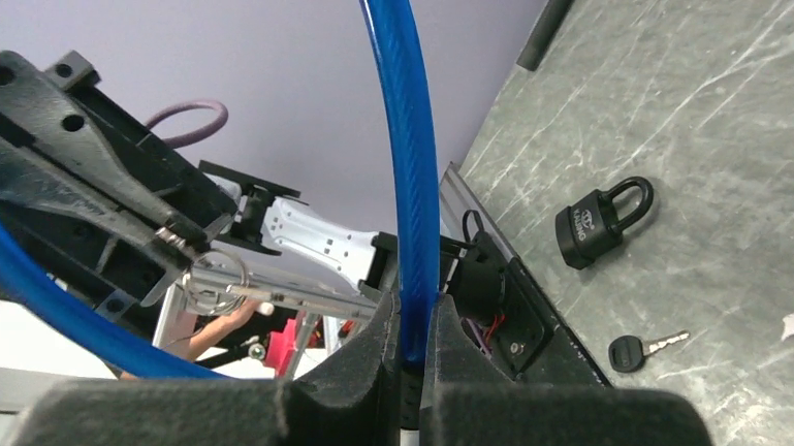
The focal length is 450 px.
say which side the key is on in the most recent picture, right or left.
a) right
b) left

a

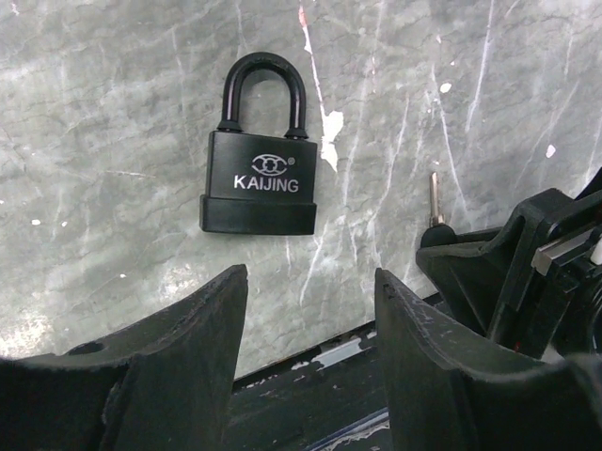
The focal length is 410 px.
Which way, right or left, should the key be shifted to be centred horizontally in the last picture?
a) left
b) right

a

